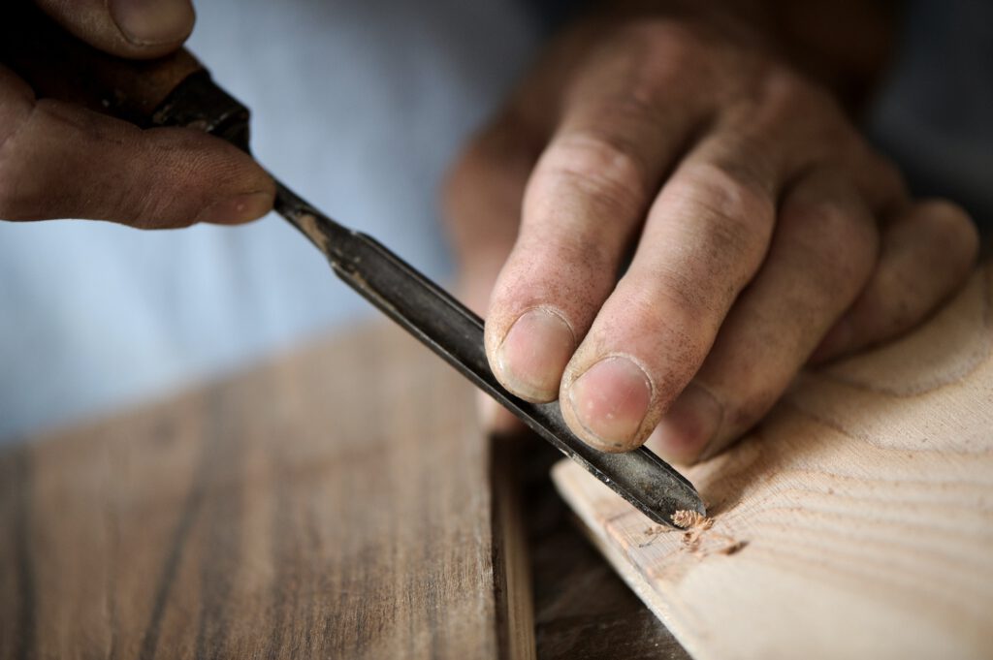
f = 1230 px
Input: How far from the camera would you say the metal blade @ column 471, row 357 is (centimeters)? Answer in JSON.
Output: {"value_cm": 20.8}
